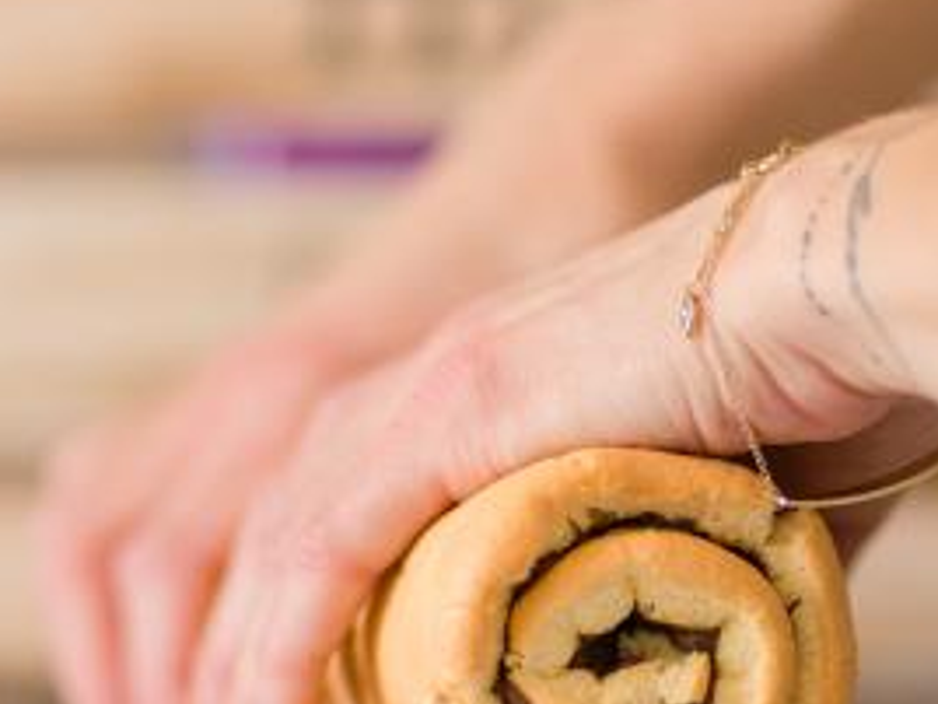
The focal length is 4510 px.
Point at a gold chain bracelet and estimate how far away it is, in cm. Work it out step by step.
Pixel: (729, 383)
Edge pixels: (708, 236), (873, 502)
Size in the image = √((873 − 708)² + (502 − 236)²) = 313 px
Actual size ≈ 5.7 cm
Depth = focal length × actual size ÷ size in the image = 4510 × 5.7 ÷ 313 = 82.1 cm
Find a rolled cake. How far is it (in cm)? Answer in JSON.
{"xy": [589, 660], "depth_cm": 82.7}
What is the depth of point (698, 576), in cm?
81.7
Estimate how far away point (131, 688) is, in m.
0.99
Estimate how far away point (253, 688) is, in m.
0.89
